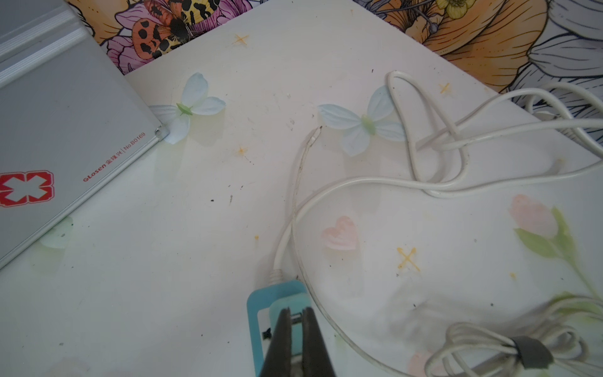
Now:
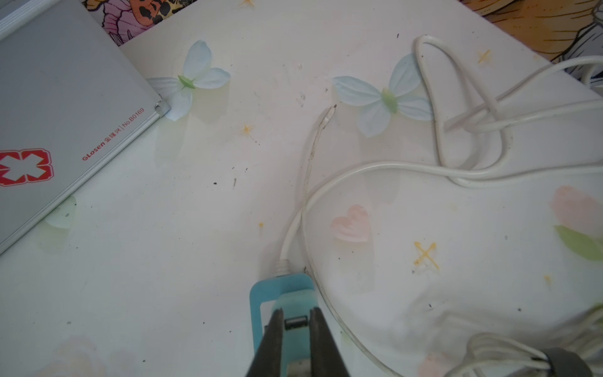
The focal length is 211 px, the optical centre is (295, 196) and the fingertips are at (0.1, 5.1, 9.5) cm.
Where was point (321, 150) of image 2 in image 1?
[309, 166]
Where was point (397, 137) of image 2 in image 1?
[376, 156]
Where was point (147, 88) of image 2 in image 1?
[148, 114]
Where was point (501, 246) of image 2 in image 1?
[471, 249]
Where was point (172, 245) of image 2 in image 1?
[169, 261]
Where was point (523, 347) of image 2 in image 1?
[494, 335]
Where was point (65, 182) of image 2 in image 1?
[64, 202]
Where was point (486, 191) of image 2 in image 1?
[455, 201]
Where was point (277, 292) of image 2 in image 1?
[272, 298]
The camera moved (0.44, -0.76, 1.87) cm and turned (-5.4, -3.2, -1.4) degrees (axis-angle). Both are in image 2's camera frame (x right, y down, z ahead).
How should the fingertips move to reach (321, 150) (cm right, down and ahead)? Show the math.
Same point in image 1: (309, 166)
Lens distortion: small
Corrected for the turn = (309, 166) rotated by (5.4, 3.2, 1.4) degrees = (322, 146)
Shift in y = 146 − 150 = -4 px, too small to triangulate
Estimated depth ≈ 22.2 cm
Right of the camera ≈ 2.7 cm
Down from the camera ≈ -4.5 cm
Offset = (right, down, depth) − fingertips = (2.7, -4.5, 22.2) − (0.1, 5.1, 9.5) = (2.6, -9.6, 12.7) cm
Would closing now pinch that exact spot? no
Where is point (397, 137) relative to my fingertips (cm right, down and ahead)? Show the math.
Same point in image 1: (376, 156)
Lens distortion: small
Corrected for the turn = (376, 156) rotated by (5.4, 3.2, 1.4) degrees = (393, 136)
Shift in x = 393 − 397 = -4 px, too small to triangulate
Estimated depth ≈ 22.2 cm
Right of the camera ≈ 10.7 cm
Down from the camera ≈ -5.8 cm
Offset = (right, down, depth) − fingertips = (10.7, -5.8, 22.2) − (0.1, 5.1, 9.5) = (10.6, -10.9, 12.7) cm
Would closing now pinch that exact spot? no
